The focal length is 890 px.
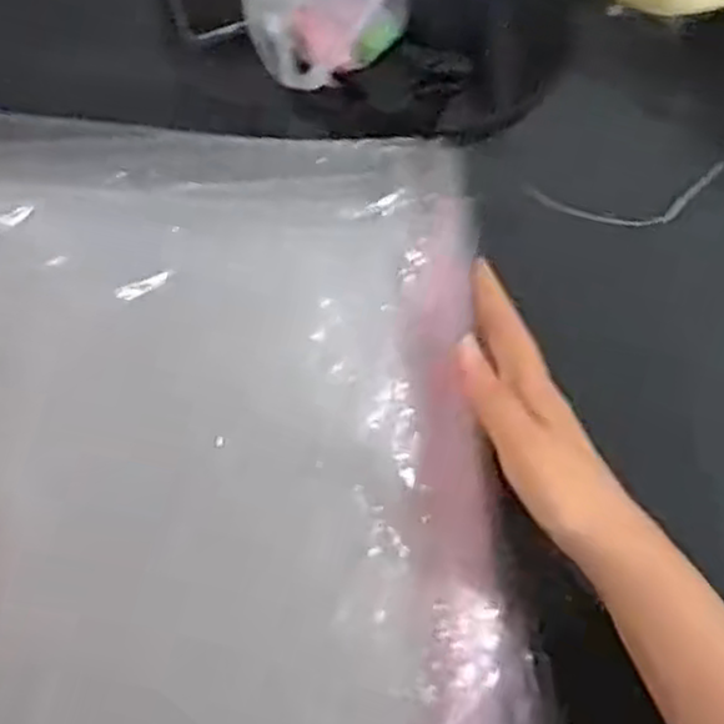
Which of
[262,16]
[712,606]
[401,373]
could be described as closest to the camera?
[712,606]

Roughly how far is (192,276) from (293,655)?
0.21 meters

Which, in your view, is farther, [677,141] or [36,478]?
[677,141]

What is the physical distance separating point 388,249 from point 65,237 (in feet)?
0.63

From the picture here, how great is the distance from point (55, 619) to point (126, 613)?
33 mm

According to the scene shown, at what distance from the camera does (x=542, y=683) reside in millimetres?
451

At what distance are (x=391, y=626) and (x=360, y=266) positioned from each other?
0.651ft

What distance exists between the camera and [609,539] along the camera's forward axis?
1.396 ft

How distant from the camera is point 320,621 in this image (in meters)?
0.45

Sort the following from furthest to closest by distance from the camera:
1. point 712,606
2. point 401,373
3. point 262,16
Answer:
point 262,16 > point 401,373 > point 712,606

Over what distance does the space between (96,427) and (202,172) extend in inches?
6.75

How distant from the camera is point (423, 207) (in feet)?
1.75

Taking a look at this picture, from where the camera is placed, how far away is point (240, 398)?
0.49 m

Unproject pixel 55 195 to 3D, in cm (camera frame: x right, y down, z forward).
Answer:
(-18.4, -10.1, 52.0)

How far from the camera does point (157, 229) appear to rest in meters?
0.52

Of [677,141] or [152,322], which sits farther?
[677,141]

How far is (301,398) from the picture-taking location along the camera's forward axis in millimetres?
491

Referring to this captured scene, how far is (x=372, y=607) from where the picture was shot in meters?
0.45

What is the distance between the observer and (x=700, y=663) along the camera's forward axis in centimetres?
42.5

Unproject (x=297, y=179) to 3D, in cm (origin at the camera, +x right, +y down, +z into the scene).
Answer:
(-4.1, -11.5, 54.4)

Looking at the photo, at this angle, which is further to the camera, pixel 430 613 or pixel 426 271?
pixel 426 271

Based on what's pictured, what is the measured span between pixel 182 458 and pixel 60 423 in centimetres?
6.8

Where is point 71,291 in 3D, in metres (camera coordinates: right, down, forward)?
(-0.167, -0.041, 0.503)
